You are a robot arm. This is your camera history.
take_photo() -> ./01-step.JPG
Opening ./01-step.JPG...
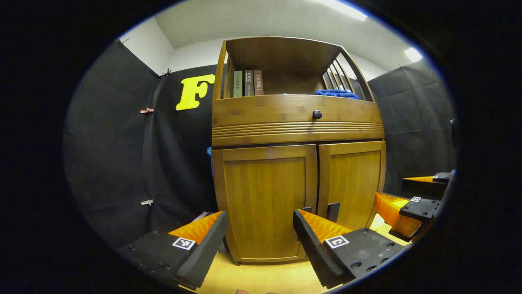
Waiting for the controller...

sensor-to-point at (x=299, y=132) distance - 33.9 cm
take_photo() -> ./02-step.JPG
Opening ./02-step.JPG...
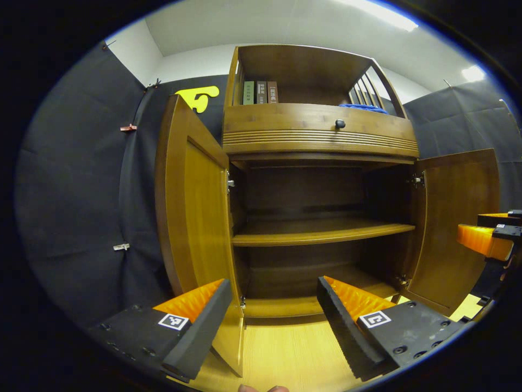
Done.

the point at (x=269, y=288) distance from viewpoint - 60.6 cm
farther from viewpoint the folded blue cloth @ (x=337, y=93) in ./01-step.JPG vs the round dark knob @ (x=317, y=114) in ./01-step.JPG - the folded blue cloth
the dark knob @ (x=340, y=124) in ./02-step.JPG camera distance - 35.8 cm
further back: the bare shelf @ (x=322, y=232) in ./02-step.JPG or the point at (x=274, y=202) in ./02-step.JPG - the point at (x=274, y=202) in ./02-step.JPG
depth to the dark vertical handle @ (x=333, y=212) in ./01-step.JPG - 28.6 cm
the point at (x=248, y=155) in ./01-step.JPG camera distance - 33.5 cm
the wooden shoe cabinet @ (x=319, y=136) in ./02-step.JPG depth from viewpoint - 38.3 cm
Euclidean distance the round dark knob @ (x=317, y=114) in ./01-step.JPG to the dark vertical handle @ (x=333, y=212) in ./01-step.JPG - 30.5 cm
